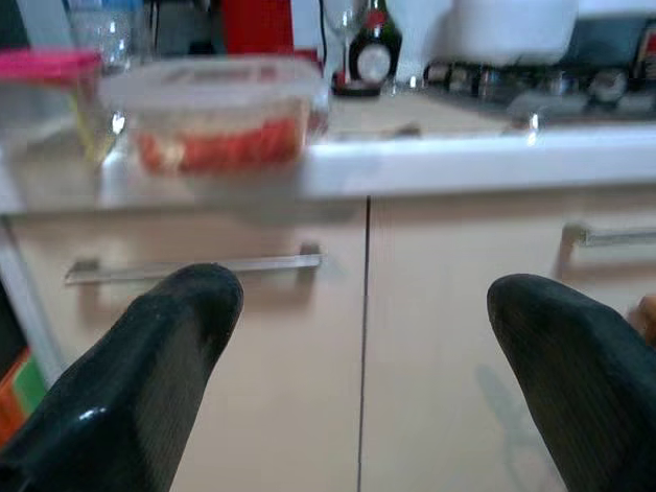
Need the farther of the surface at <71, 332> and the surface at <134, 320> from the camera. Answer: the surface at <71, 332>
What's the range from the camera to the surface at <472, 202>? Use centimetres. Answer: 34.3 cm
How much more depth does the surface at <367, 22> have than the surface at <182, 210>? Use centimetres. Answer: 31.8 cm
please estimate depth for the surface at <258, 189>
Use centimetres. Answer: 31.0 cm
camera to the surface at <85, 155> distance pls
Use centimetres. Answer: 28.5 cm
